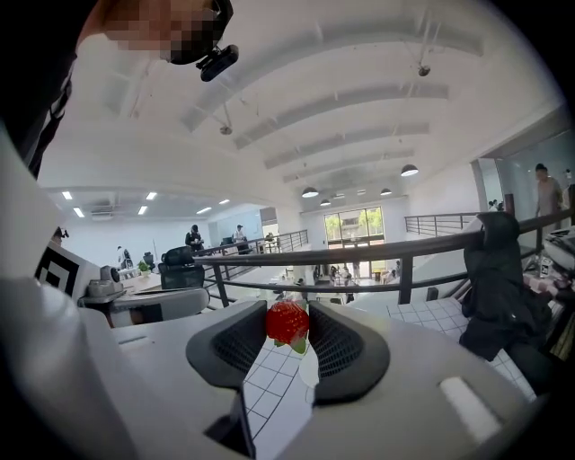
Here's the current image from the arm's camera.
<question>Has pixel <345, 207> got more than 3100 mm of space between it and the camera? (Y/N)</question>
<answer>Y</answer>
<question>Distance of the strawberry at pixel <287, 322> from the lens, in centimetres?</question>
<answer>I'd say 8.7 cm.</answer>
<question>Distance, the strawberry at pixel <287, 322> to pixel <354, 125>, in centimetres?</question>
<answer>Best guess: 436.6 cm.</answer>
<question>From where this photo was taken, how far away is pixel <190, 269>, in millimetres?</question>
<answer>That's 1083 mm.</answer>
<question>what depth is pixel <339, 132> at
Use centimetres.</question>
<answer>Roughly 315.2 cm from the viewpoint.</answer>
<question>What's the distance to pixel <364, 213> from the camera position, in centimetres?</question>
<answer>Roughly 539.4 cm.</answer>
